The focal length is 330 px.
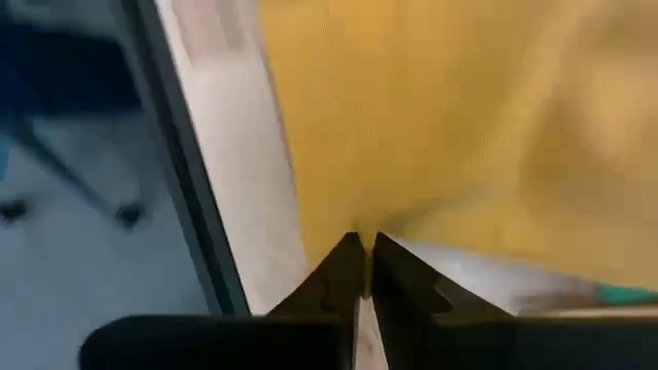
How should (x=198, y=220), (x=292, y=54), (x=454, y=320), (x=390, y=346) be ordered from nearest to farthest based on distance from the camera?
(x=454, y=320), (x=390, y=346), (x=292, y=54), (x=198, y=220)

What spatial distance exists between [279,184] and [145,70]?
74mm

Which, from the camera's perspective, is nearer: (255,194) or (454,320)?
(454,320)

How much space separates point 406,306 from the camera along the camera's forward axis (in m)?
0.068

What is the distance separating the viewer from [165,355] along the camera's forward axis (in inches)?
1.36

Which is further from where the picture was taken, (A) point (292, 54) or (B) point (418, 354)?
(A) point (292, 54)

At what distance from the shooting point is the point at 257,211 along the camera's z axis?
0.146 meters

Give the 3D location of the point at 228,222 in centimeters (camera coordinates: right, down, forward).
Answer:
(-4.6, 1.6, 14.9)

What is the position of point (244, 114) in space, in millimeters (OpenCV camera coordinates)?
(-36, -30, 139)

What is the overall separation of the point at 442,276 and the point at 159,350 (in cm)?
5.7

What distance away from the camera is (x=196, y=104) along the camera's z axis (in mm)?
141

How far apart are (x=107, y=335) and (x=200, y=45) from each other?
0.129 meters

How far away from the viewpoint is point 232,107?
139mm

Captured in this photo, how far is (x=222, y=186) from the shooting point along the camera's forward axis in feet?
0.480

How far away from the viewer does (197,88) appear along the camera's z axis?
5.49 inches

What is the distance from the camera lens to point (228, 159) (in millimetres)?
144

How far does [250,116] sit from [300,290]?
9.2cm

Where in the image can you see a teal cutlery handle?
(620, 296)
